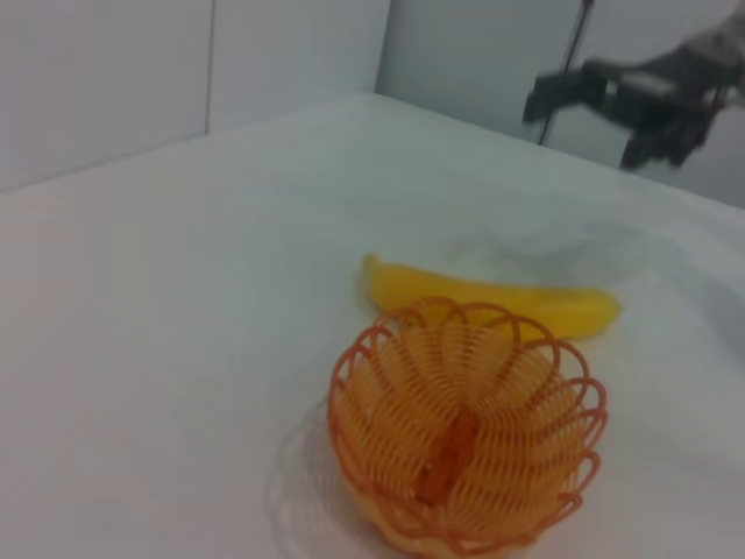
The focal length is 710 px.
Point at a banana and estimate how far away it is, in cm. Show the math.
Location: (573, 311)
Edges: (365, 280), (613, 320)
Size in the image = √((613 - 365)² + (320 - 280)²) = 251 px
True size ≈ 17.5 cm
Depth = focal length × true size / size in the image = 710 × 17.5 / 251 = 49.5 cm
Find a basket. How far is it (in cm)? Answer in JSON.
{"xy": [463, 436], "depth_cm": 36.4}
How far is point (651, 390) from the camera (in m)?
0.452
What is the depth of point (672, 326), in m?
0.533
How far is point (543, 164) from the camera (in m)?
0.831
